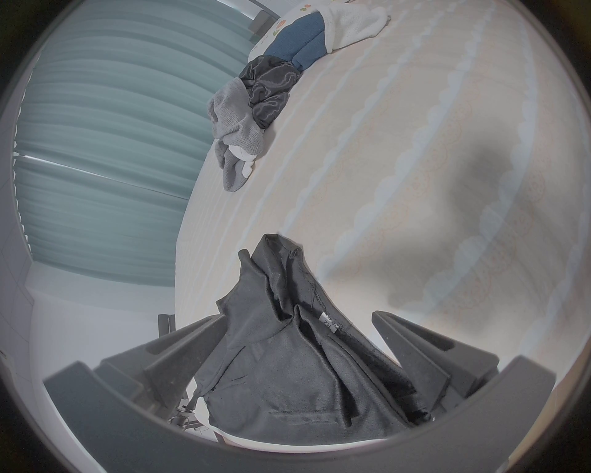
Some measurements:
- lens-to-point x=198, y=217 distance: 24.8 inches
- point x=207, y=286 z distance from camera: 14.9 inches
- point x=185, y=268 observed depth: 26.8 inches
- point x=246, y=155 depth: 11.4 inches
- point x=404, y=329 depth from viewpoint: 2.4 inches
- distance from point x=185, y=268 to point x=198, y=217: 10.7 inches
